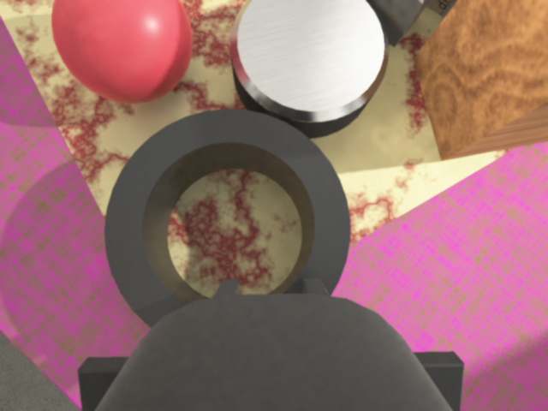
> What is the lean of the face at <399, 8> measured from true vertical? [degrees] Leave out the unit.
0
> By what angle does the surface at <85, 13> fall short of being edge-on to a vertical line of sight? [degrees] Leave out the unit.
67
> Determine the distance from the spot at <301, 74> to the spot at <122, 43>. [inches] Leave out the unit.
3
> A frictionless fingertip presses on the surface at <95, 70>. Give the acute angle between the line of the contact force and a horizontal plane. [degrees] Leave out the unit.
27
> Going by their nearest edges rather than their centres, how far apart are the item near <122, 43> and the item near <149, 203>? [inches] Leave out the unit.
1
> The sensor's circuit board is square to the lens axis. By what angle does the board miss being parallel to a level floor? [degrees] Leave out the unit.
9
